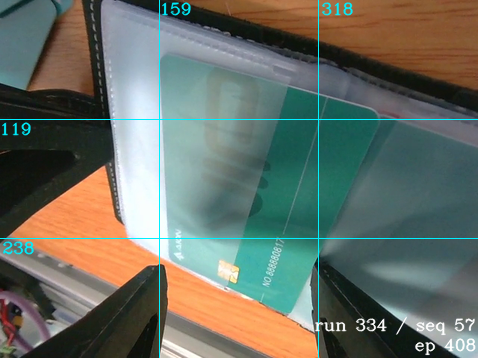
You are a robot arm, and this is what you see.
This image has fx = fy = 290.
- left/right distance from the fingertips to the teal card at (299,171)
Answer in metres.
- Right: 0.015m.
